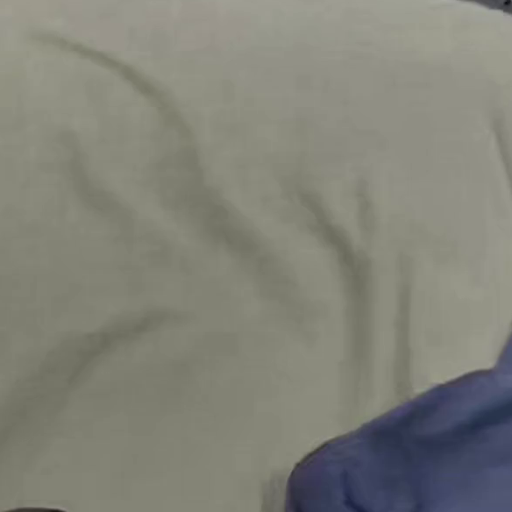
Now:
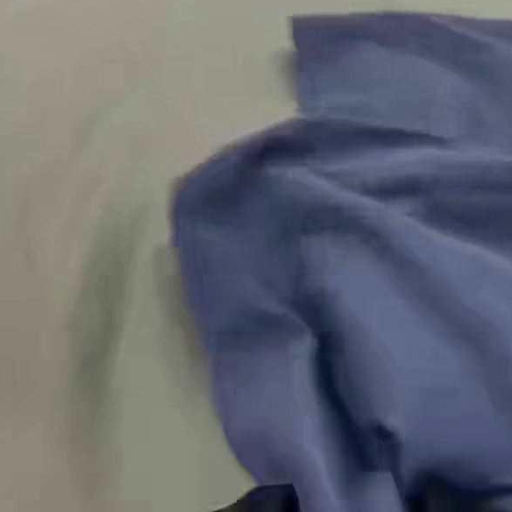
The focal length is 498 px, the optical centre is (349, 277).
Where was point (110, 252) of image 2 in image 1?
[400, 260]
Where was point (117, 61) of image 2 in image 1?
[331, 102]
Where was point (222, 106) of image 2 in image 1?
[444, 173]
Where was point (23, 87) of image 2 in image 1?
[239, 92]
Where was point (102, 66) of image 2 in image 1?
[317, 101]
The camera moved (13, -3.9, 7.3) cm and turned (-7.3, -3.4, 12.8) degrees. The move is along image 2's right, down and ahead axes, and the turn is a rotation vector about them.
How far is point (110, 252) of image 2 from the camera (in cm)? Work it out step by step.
Match in image 1: (400, 260)
Lens distortion: too large to triangulate
Depth ~ 18.2 cm
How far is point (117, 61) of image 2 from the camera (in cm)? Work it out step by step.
Match in image 1: (331, 102)
Lens distortion: too large to triangulate
Depth ~ 29.8 cm
